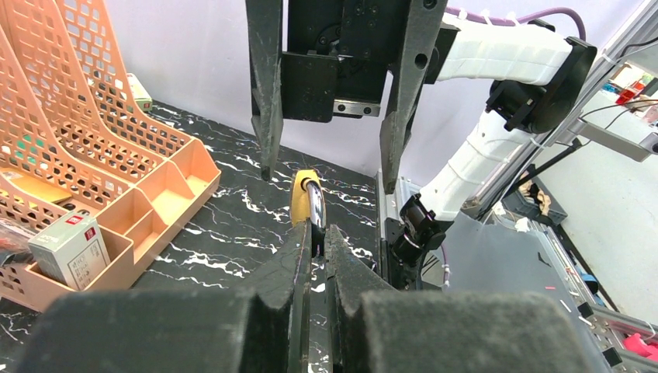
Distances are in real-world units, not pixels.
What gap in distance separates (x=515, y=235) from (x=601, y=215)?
2028mm

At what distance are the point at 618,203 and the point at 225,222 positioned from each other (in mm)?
2749

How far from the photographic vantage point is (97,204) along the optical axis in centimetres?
52.4

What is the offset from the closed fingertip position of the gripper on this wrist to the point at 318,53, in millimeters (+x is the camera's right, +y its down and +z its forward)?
(-1, -110, 78)

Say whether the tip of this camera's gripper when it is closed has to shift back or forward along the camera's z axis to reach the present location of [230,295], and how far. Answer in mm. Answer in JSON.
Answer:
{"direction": "back", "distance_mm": 116}

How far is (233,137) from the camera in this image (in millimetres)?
806

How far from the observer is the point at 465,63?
358 mm

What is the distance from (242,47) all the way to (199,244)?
0.45m

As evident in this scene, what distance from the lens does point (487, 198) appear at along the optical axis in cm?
89.2

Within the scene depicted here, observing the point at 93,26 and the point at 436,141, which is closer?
the point at 93,26

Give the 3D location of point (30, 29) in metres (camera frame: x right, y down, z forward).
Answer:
(-0.413, -0.225, 0.469)

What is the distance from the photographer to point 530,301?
0.03m

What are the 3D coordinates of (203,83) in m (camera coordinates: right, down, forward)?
(-0.288, -0.256, 0.808)

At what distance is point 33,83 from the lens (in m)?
0.52

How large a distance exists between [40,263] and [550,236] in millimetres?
1154

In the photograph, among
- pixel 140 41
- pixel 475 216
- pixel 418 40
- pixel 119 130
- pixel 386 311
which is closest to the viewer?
pixel 386 311

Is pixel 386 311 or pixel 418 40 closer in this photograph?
pixel 386 311

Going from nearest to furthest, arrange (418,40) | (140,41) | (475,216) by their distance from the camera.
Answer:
(418,40) < (140,41) < (475,216)

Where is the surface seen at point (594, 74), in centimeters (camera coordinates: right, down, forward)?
(56.6, -24.0, 68.9)

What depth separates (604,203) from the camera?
2.35m

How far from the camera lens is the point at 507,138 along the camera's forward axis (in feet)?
1.59

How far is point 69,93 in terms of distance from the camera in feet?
1.72

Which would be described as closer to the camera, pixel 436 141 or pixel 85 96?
pixel 85 96

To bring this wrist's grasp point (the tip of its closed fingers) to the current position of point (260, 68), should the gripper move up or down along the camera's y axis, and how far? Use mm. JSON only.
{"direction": "up", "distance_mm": 88}

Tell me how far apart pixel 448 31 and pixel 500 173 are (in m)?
0.64

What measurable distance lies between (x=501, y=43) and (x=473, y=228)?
1.998 feet

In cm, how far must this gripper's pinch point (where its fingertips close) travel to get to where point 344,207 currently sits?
60.8
